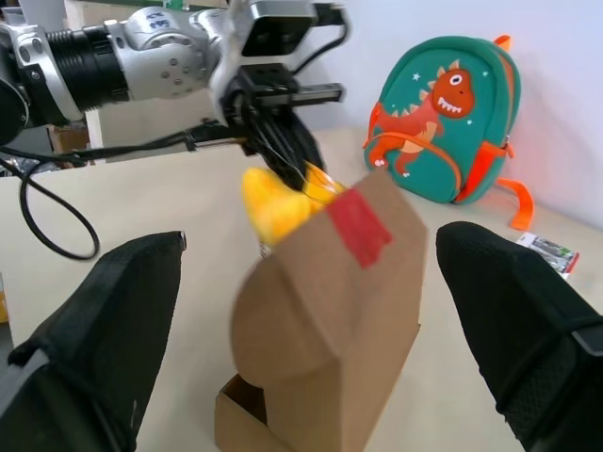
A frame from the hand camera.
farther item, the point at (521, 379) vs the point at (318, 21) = the point at (318, 21)
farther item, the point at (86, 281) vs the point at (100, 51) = the point at (100, 51)
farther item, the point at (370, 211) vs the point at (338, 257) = the point at (370, 211)
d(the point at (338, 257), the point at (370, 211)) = 3.8 centimeters
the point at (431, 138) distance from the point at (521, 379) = 68.1 centimeters
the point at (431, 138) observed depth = 68.8 centimeters
